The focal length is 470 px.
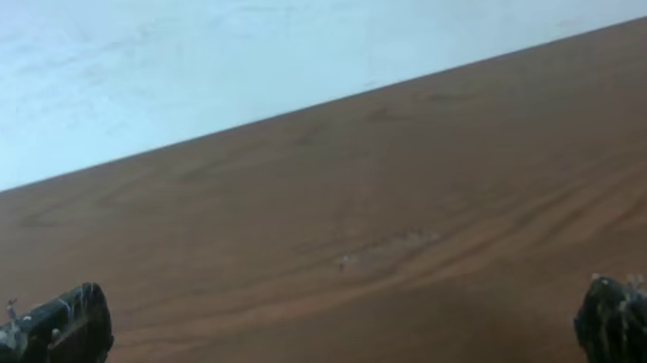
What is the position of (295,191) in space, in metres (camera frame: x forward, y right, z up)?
(0.460, -0.026, -0.010)

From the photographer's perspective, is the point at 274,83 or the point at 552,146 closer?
the point at 552,146

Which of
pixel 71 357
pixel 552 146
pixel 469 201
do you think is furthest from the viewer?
pixel 552 146

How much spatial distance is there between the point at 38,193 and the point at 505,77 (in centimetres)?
59.9

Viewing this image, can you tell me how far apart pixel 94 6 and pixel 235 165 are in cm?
24.2

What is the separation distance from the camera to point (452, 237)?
355 millimetres

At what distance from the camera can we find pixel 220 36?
0.56 meters

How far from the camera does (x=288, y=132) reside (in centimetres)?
57.5

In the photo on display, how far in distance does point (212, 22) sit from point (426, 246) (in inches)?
14.72

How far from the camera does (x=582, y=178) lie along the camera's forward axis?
37.3cm

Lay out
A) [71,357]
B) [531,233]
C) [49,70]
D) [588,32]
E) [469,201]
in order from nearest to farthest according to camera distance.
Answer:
[71,357]
[531,233]
[469,201]
[49,70]
[588,32]

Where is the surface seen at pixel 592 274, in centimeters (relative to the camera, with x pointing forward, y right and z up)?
(29.6, 17.2, -5.9)

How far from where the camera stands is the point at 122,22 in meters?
0.54

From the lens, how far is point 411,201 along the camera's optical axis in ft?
1.32

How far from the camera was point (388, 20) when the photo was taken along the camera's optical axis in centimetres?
57.4

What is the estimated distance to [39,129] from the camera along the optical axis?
1.952 ft

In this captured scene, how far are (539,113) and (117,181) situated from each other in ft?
1.59

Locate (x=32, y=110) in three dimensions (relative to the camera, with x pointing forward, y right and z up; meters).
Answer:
(0.582, -0.359, 0.088)

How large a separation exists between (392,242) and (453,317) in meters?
0.09

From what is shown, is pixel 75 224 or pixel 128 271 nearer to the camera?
pixel 128 271

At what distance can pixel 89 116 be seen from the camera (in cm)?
59.4

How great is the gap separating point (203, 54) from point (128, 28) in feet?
0.29

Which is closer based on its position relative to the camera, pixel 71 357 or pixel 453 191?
pixel 71 357
